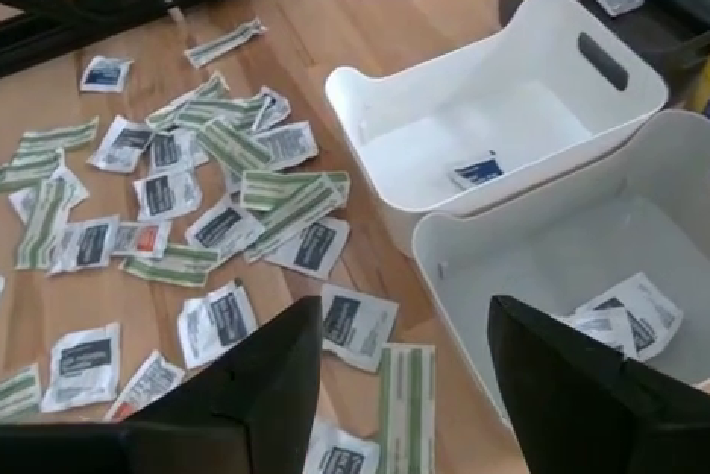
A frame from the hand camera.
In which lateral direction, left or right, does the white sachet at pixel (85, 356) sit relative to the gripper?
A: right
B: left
B
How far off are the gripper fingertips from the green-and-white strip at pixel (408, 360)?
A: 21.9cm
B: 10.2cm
A
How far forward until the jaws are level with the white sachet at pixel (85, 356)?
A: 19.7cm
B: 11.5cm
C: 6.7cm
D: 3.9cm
A
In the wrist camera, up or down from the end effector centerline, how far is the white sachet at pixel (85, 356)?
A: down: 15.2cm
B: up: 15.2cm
A
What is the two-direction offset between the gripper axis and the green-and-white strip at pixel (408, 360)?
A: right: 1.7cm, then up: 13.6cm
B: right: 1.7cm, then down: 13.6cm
B
